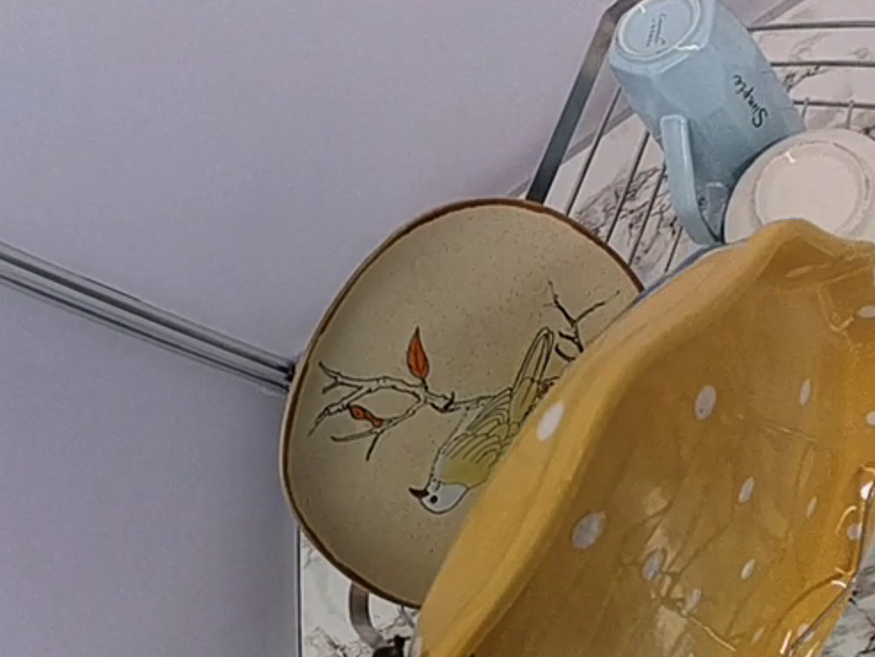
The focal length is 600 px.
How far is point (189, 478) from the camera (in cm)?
59.4
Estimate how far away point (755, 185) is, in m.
0.231
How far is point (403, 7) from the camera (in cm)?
36.9
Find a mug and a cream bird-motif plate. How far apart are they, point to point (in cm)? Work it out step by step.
Mug: pixel (701, 86), depth ≈ 23.4 cm
Cream bird-motif plate: pixel (437, 348), depth ≈ 25.8 cm
Difference across the image ≈ 17.1 cm
Depth difference = 25.8 - 23.4 = 2.4 cm
Total distance = √(difference across the image² + depth difference²) = √(17.1² + 2.4²) = 17.3 cm
